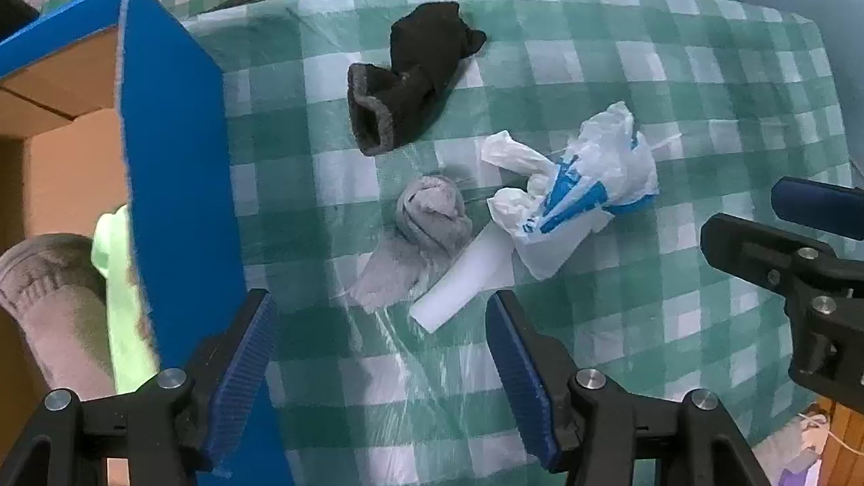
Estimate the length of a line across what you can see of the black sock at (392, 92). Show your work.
True size ~ 8.5 cm
Edge pixels: (352, 132), (466, 22)
Size in the image = sqrt((466 - 352)**2 + (132 - 22)**2) = 158 px
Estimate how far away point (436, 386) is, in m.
0.217
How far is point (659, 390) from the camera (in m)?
0.209
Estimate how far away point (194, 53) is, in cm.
19.7
